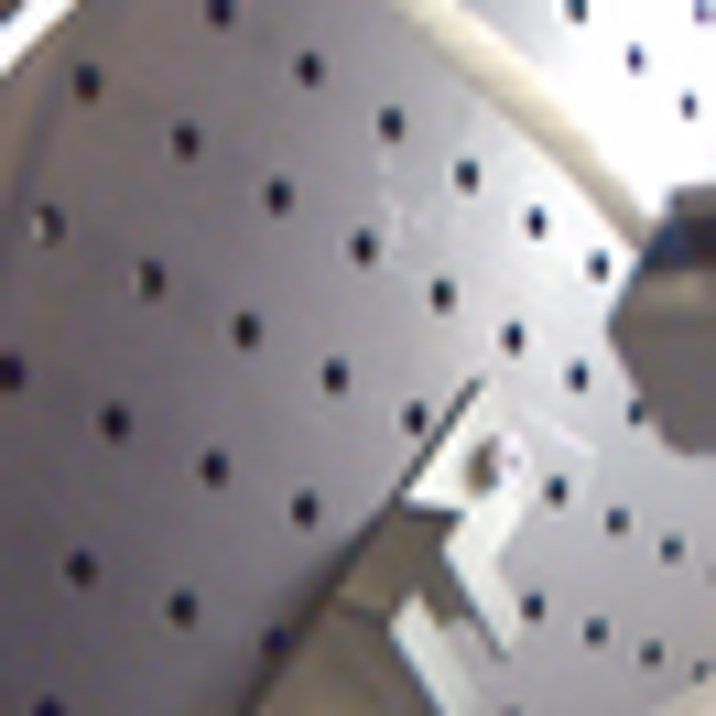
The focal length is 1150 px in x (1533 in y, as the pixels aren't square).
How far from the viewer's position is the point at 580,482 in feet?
1.005

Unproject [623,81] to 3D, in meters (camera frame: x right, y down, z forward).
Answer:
(0.075, -0.059, 0.315)

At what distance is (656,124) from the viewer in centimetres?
32.2

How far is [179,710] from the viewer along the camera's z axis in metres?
0.244

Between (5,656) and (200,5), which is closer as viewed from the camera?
(5,656)

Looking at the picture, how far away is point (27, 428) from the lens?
226 millimetres

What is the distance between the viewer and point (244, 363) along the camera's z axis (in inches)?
9.93

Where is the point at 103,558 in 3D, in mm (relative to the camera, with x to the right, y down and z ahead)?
(-54, 32, 235)

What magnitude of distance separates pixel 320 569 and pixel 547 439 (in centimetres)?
7.3

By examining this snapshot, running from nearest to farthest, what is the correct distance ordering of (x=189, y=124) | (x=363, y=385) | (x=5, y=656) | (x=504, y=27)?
(x=5, y=656) → (x=189, y=124) → (x=363, y=385) → (x=504, y=27)

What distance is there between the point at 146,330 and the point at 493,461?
9.2 centimetres

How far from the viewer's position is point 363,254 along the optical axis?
0.278 m

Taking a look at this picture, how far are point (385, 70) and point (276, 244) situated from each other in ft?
0.143

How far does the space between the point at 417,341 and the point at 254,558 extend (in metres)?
0.058

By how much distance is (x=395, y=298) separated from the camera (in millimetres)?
274

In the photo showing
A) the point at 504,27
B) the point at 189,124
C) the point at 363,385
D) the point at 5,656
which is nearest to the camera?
the point at 5,656

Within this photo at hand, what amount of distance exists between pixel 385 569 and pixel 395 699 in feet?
0.082

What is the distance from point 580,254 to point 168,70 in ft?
0.402

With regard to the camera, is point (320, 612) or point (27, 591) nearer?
point (27, 591)

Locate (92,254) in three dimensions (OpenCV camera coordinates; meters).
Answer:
(-0.055, -0.016, 0.233)

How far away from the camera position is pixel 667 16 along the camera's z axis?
32.4 cm

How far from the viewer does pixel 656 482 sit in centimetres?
32.3
